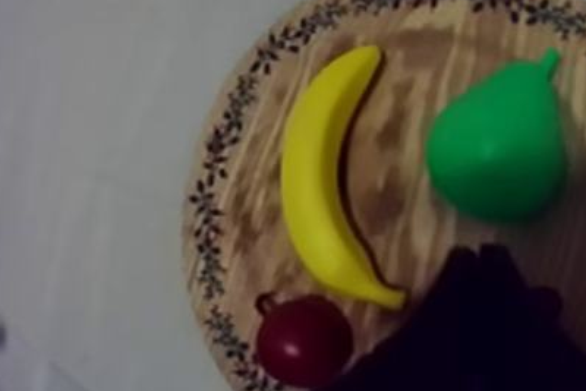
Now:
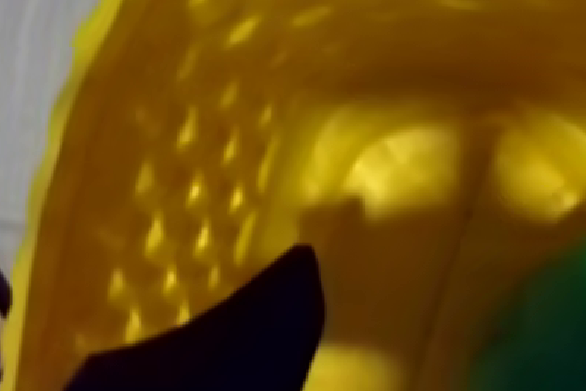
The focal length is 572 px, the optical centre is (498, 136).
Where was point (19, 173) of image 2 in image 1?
out of view
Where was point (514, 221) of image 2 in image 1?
out of view
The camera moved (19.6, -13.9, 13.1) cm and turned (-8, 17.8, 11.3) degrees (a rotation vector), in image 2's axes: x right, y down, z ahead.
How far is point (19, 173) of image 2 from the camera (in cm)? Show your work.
In image 1: out of view, so can't triangulate
Depth ≈ 18.1 cm
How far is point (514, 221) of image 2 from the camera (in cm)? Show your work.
In image 1: out of view, so can't triangulate
Depth ≈ 19.5 cm
